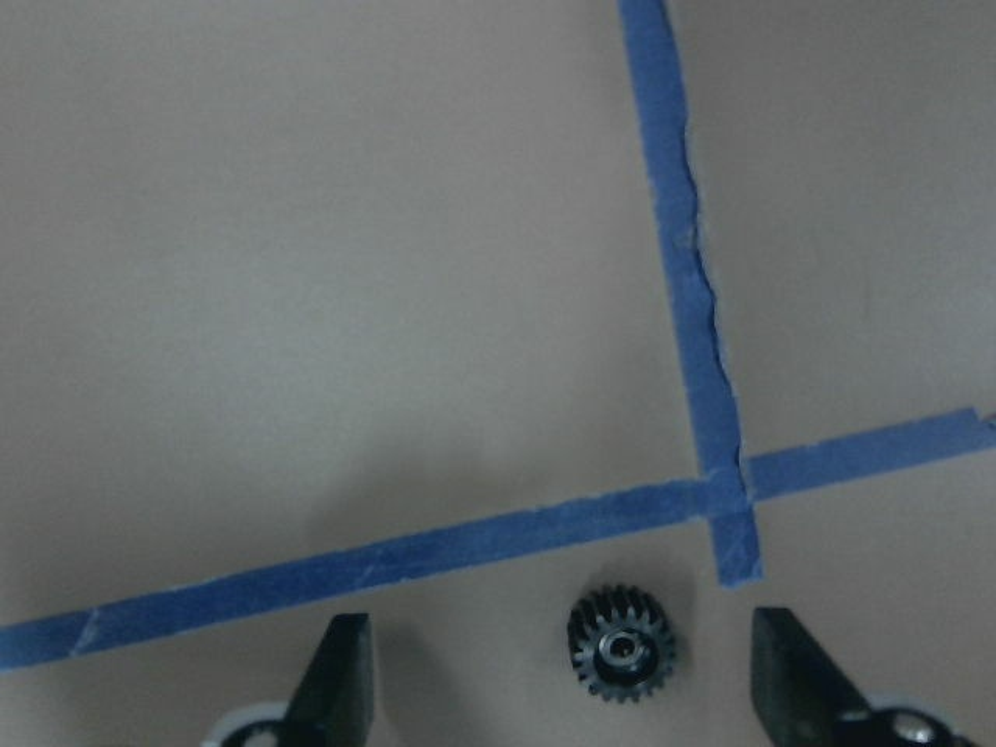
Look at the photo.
**Question:** How far back from the lens is the bearing gear at [620, 638]?
(a) 0.153 m
(b) 0.236 m
(c) 0.364 m
**Answer:** (a)

**Question:** Teleop here, how wide is the bearing gear at [620, 638] so I can set the jaws?
(a) 0.076 m
(b) 0.034 m
(c) 0.051 m
(d) 0.022 m
**Answer:** (d)

